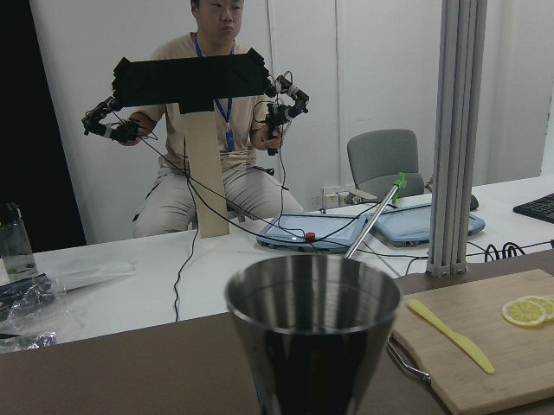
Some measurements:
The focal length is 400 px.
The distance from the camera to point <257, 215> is 5 feet.
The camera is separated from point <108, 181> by 8 feet.
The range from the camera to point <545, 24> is 7 feet.
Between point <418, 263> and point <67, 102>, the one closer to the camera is point <418, 263>.
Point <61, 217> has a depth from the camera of 8 feet.
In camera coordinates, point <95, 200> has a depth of 8 feet.
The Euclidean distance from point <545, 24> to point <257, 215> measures 6 feet.
